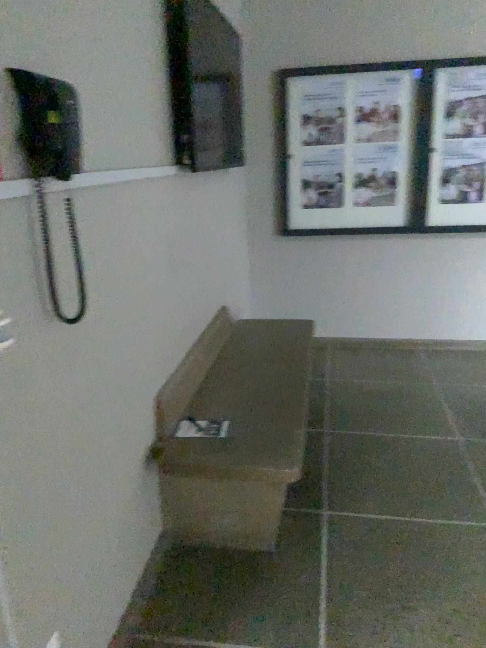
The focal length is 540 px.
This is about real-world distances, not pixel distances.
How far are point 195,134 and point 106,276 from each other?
3.38 feet

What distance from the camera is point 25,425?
3.83ft

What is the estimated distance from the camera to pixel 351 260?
4.03 meters

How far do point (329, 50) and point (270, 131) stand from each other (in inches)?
25.2

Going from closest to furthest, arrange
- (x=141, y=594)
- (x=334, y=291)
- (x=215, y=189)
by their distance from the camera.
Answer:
1. (x=141, y=594)
2. (x=215, y=189)
3. (x=334, y=291)

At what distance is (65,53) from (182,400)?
1383 mm

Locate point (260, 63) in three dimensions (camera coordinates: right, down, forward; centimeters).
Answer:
(13, -174, 371)

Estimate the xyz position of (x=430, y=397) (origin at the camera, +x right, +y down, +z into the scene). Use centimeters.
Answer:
(114, 49, 328)

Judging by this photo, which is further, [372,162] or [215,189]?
[372,162]

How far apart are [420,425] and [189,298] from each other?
146 cm

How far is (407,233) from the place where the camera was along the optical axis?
390 centimetres

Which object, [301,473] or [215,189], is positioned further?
[215,189]

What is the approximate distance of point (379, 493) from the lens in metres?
2.38

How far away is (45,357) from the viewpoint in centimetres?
125

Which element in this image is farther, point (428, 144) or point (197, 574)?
point (428, 144)

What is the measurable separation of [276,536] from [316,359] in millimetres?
1941

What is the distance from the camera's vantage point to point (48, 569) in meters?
1.26

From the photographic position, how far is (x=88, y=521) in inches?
58.4

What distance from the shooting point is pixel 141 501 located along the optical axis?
6.26 ft

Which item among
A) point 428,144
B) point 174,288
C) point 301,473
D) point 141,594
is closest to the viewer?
point 141,594

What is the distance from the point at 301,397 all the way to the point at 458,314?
7.08 ft

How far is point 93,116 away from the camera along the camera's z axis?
1.48 m

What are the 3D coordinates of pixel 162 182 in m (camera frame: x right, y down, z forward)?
(-0.31, -0.52, 2.10)
